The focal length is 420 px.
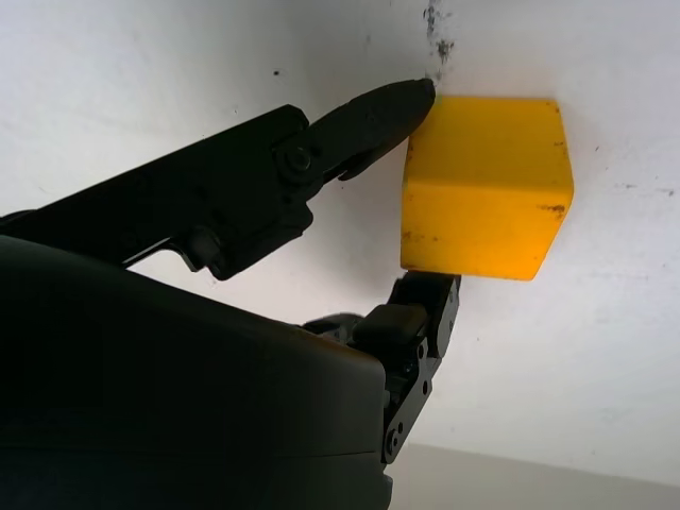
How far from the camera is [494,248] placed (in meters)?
0.134

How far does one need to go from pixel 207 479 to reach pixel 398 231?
173 millimetres

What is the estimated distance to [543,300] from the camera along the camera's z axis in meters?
0.249

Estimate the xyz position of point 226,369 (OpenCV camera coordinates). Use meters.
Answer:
(-0.018, 0.017, 0.062)

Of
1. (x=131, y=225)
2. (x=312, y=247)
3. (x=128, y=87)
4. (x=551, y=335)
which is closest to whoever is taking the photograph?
(x=131, y=225)

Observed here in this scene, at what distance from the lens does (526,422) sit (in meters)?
0.425

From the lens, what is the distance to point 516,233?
12.9 centimetres

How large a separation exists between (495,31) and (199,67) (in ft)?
0.356

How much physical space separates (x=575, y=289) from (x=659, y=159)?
9.5 centimetres

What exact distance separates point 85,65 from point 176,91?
38 millimetres

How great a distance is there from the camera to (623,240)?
19.8 centimetres

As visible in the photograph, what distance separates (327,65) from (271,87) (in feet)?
0.084

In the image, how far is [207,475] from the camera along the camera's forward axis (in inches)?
2.34

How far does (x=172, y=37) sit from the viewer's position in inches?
6.00

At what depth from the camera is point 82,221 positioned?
0.068 meters

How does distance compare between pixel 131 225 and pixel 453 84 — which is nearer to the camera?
pixel 131 225

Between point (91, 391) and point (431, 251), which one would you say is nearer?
point (91, 391)

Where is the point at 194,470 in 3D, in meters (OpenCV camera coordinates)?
(-0.022, 0.030, 0.058)

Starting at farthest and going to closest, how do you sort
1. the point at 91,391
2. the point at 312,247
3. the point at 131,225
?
the point at 312,247
the point at 131,225
the point at 91,391

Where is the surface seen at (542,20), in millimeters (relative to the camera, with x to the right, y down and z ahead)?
(59, -72, 126)

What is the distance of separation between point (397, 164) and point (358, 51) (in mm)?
52

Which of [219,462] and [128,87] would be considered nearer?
[219,462]

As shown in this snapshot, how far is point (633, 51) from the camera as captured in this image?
0.424ft
